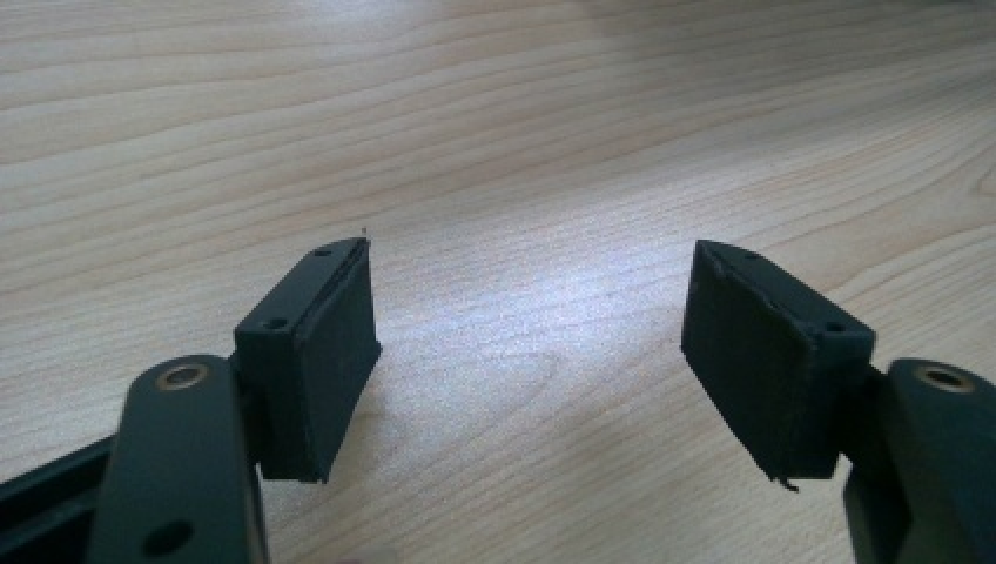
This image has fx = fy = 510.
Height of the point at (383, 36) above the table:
0.0 inches
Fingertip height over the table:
1.0 inches
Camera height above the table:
4.6 inches
